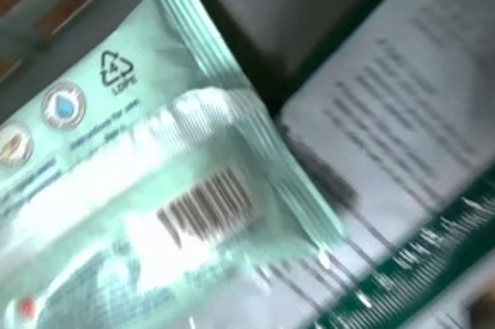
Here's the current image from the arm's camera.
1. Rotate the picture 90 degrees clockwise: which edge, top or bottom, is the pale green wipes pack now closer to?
top
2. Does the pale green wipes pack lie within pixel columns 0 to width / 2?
yes
